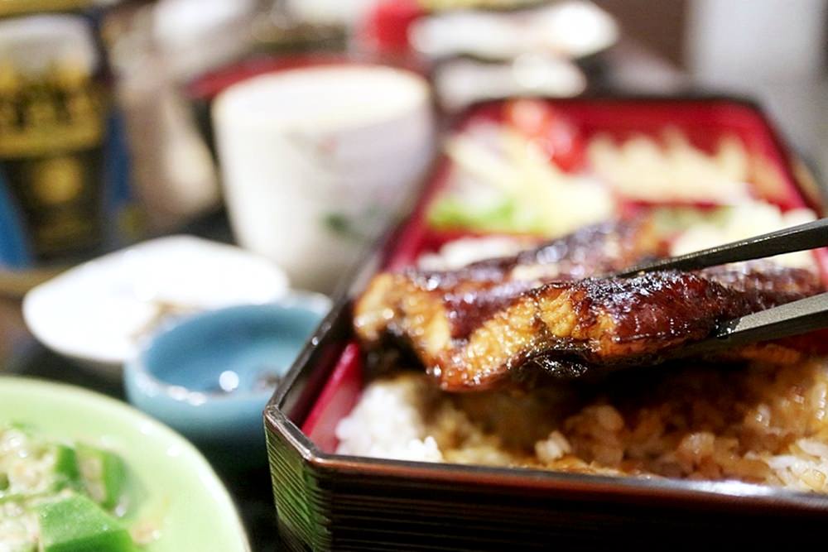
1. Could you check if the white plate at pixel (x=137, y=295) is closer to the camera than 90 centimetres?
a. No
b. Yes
b
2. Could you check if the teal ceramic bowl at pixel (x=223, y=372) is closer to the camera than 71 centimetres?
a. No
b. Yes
b
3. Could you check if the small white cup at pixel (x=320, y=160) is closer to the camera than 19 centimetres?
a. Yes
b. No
b
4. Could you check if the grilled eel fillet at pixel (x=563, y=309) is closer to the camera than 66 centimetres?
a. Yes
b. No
a
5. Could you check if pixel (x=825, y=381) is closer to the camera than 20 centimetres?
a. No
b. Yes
a
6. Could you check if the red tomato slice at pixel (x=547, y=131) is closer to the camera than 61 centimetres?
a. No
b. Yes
b
